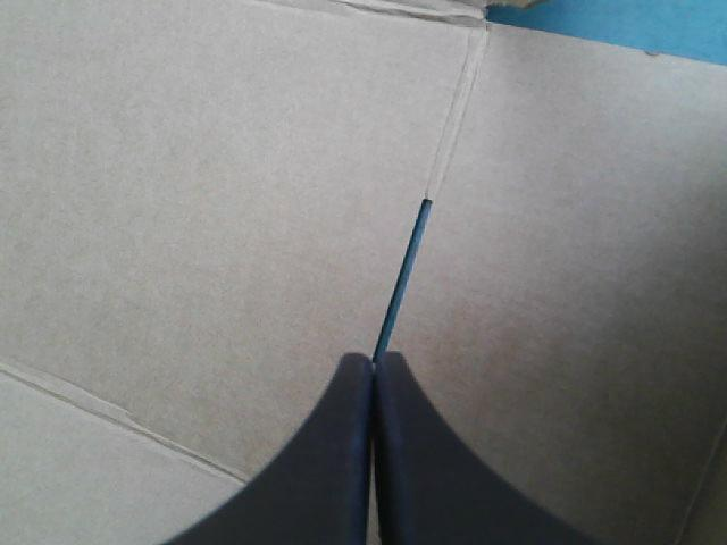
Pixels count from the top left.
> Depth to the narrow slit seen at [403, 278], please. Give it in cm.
Approx. 19.4cm
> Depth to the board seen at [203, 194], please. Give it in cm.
Approx. 21.4cm
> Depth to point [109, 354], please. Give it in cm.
Approx. 22.3cm
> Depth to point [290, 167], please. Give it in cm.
Approx. 20.5cm
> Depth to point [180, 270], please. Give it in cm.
Approx. 21.6cm
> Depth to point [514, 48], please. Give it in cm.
Approx. 18.6cm
